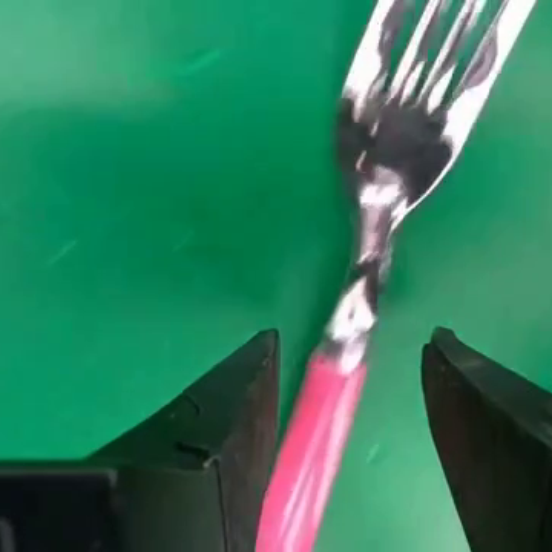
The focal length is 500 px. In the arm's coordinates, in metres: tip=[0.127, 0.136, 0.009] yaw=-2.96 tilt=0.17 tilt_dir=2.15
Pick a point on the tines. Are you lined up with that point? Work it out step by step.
Tines: pixel (417, 92)
Where the gripper would land: (356, 330)
Offset right in the picture: about 0.012 m
Offset up in the picture: about 0.052 m
Picture right, in the arm's axes = (cos(yaw), sin(yaw)) = (cos(-2.96), sin(-2.96)) = (-0.984, -0.181)
Picture up, in the arm's axes = (-sin(yaw), cos(yaw)) = (0.181, -0.984)
Move = offset right * picture right + offset up * picture up = 0.012 * (-0.984, -0.181) + 0.052 * (0.181, -0.984) = (-0.002, -0.053) m
New position = tip + move = (0.127, 0.136) + (-0.002, -0.053) = (0.125, 0.083) m
Length of the move = sqrt((-0.002)^2 + (-0.053)^2) = 0.053 m
Lined up (within 0.02 m)? 0.053 >= 0.02, so no
